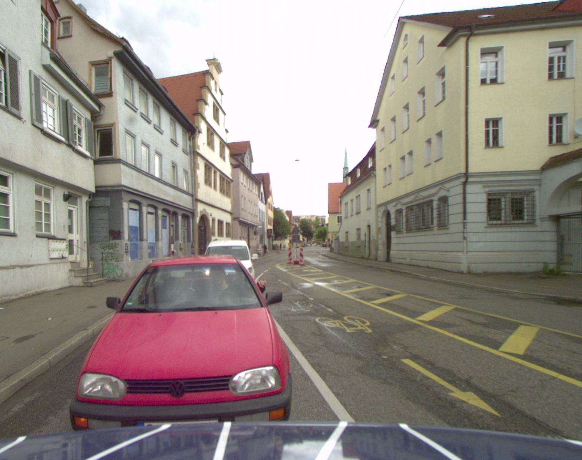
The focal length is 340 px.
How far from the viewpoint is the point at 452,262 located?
17.9 m

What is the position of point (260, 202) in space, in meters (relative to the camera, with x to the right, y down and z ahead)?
(-5.11, -3.99, 51.50)

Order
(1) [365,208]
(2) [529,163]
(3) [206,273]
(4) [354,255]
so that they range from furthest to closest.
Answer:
(4) [354,255] > (1) [365,208] > (2) [529,163] > (3) [206,273]

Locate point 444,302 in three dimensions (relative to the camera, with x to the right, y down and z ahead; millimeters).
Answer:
(4096, 2040, 10376)

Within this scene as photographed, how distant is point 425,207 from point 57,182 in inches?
746

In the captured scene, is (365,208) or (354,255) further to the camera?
(354,255)

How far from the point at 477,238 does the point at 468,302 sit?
782 centimetres

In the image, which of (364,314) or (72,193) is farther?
(72,193)

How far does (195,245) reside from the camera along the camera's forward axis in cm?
2301

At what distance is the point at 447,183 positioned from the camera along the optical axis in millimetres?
18761

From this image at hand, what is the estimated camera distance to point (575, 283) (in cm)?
1435

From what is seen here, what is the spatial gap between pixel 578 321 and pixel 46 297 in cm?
1317

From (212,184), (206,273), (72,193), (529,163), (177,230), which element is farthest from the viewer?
(212,184)

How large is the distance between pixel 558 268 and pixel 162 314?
17.7 meters

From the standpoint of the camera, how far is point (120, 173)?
43.1ft

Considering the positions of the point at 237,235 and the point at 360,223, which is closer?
the point at 360,223

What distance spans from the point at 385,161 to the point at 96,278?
2187 cm

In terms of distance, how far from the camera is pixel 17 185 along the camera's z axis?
26.8 ft

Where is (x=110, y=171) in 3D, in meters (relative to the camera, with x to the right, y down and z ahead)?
(-7.50, -2.41, 13.11)

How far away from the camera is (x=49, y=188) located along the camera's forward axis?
9.77 meters

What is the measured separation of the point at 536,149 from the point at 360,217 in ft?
58.2

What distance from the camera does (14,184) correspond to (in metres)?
8.06

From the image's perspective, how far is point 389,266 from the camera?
22.9m
